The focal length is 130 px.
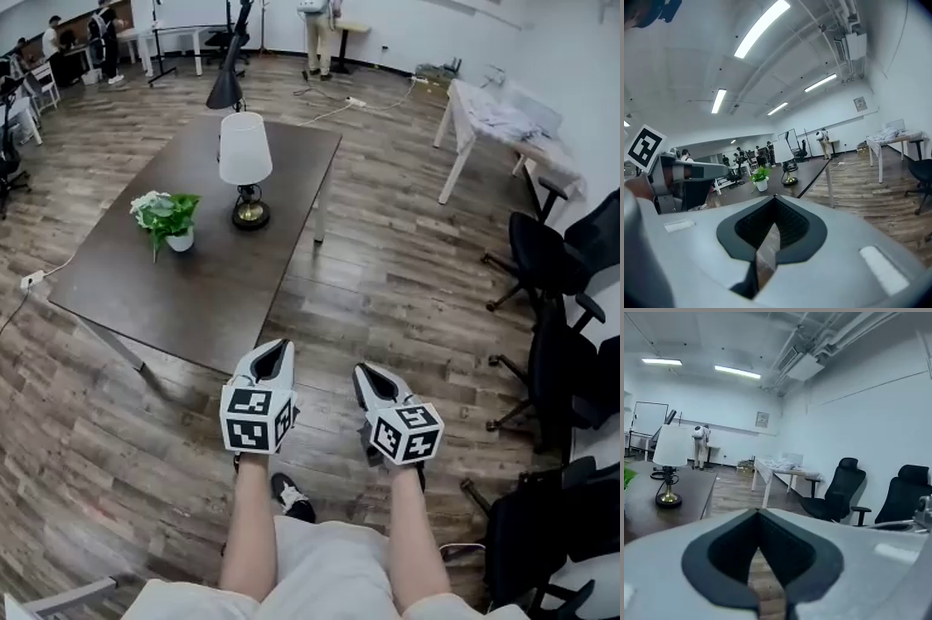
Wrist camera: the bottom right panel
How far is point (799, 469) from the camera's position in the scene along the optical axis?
227.3 centimetres

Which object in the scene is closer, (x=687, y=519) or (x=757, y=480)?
(x=687, y=519)

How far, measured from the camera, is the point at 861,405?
166.4cm

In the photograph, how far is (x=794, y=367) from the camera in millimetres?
2233

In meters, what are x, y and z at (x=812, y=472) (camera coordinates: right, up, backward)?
(0.566, -0.122, -2.222)

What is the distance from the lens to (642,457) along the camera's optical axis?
265.9cm

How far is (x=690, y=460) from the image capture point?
3711mm

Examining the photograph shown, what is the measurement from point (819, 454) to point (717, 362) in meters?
3.609

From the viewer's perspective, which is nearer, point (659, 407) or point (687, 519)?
point (687, 519)

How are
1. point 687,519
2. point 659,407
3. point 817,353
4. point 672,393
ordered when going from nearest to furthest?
point 687,519 → point 817,353 → point 659,407 → point 672,393

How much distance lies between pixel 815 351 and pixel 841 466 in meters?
1.915

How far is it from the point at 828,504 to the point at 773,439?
10.861 ft

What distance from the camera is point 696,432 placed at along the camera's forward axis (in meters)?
2.934

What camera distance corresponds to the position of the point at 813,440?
2691mm

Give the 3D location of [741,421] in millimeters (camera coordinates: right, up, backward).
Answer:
(-1188, 1426, -4027)

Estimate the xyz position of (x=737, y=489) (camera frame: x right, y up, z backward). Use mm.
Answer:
(-842, -521, -2740)

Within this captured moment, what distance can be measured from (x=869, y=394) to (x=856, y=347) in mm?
941

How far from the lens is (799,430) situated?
10.663 ft

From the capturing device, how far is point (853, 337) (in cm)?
120.0

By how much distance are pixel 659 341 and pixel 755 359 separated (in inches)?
104.40

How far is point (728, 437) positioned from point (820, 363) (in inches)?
130.90

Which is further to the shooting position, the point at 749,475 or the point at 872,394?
the point at 749,475

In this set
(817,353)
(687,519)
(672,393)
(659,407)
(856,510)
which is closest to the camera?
(687,519)
